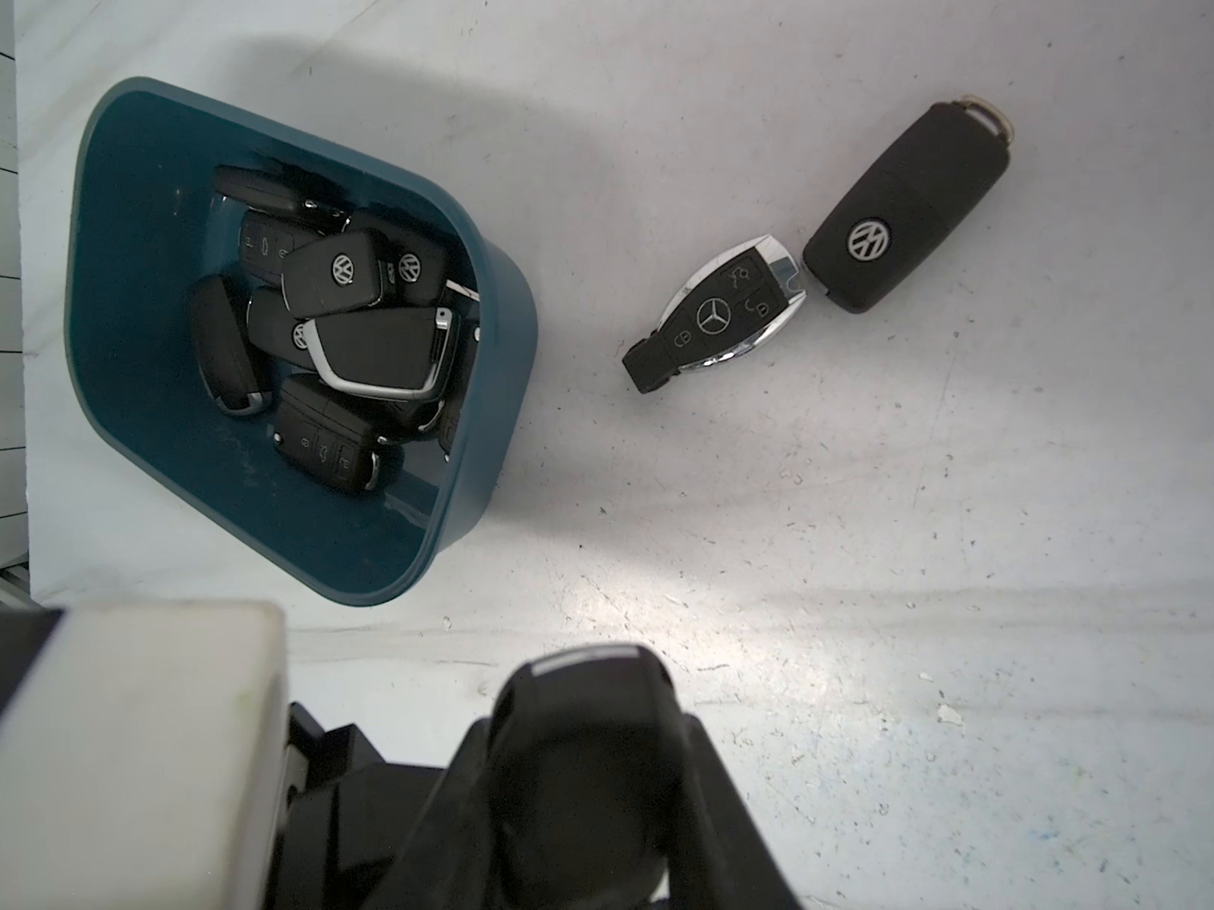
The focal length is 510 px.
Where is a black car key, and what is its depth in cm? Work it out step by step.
Pixel: (935, 172)
Edges: (872, 165), (947, 234)
Size in the image = sqrt((947 - 872)^2 + (234 - 165)^2) = 102 px
True size ≈ 3.3 cm
Distance = focal length * true size / size in the image = 510 * 3.3 / 102 = 16.5 cm
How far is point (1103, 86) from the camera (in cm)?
16.4
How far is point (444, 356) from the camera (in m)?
0.232
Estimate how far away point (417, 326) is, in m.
0.233
